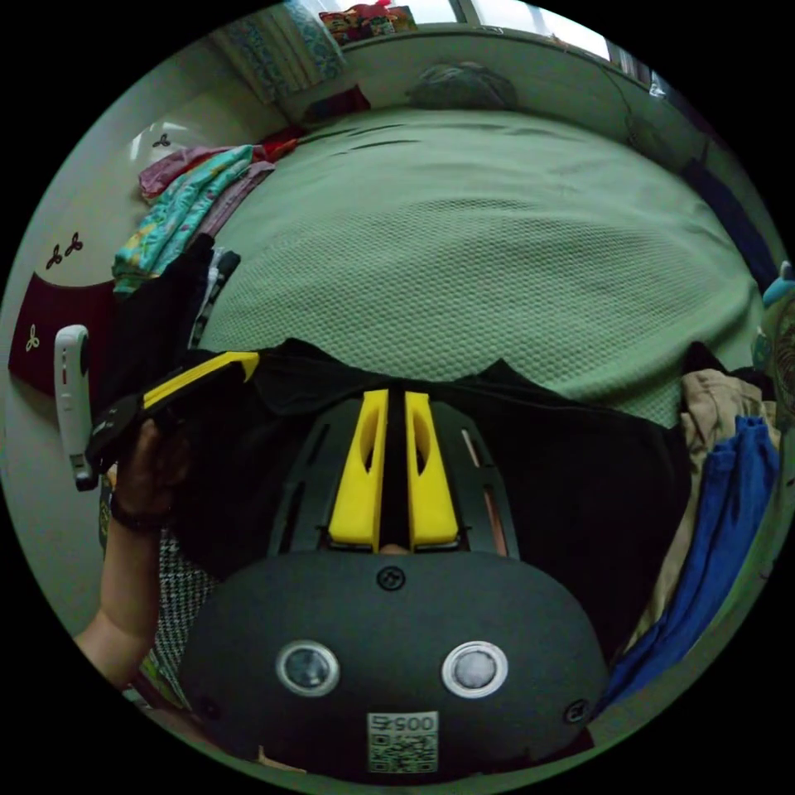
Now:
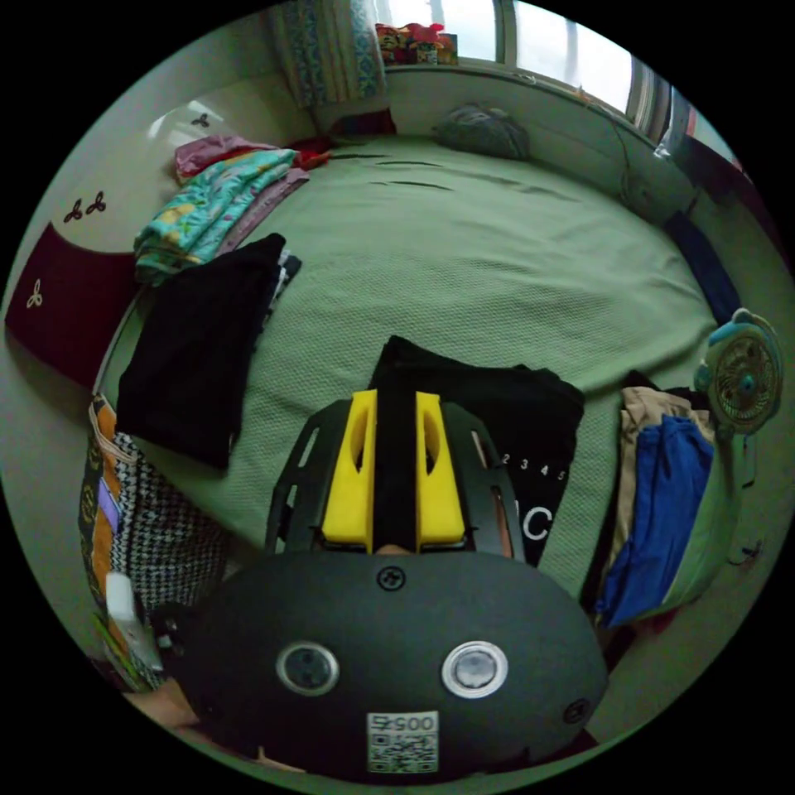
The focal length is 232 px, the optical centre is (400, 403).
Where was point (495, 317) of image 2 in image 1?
[466, 271]
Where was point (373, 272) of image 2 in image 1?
[306, 247]
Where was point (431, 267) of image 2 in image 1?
[376, 223]
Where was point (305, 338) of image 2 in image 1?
[229, 343]
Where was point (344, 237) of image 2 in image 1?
[287, 217]
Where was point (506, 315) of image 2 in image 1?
[484, 265]
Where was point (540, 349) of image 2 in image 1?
[545, 314]
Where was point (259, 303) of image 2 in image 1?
[183, 314]
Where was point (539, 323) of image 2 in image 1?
[541, 273]
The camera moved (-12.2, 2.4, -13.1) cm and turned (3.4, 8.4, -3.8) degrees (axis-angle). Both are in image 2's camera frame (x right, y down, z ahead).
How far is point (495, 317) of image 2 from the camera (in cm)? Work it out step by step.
In image 1: (466, 271)
Lens distortion: too large to triangulate
Depth by eye ≈ 38.0 cm
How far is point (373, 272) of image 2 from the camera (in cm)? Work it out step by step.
In image 1: (306, 247)
Lens distortion: too large to triangulate
Depth by eye ≈ 42.2 cm
